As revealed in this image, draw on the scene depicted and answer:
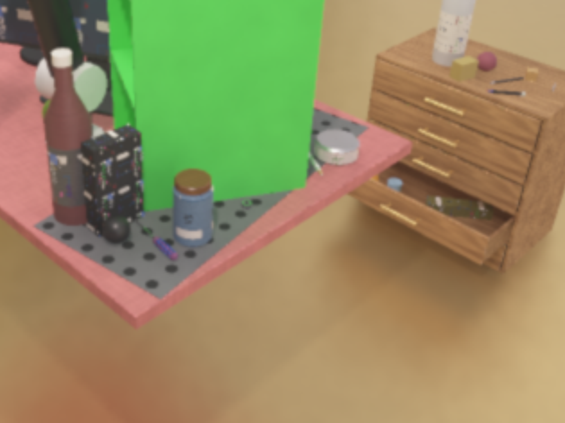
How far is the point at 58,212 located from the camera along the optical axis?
1.251 metres

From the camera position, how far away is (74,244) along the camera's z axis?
1.221 metres

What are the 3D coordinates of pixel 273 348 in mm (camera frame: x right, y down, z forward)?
(-26, 352, 2017)

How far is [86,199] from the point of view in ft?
4.000

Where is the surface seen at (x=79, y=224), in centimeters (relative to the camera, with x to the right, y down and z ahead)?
(-34.0, 2.4, 126.3)

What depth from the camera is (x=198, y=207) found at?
3.901ft

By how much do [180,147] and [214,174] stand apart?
0.288 ft

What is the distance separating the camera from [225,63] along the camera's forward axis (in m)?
1.196

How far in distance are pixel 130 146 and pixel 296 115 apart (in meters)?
0.295

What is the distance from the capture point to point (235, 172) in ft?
4.360

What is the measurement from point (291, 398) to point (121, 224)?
853mm

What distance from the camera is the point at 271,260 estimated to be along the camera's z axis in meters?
2.300

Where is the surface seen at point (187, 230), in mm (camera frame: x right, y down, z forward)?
(-151, 30, 1214)

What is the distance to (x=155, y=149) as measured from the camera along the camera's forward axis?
1.243 meters

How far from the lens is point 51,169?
1206 mm
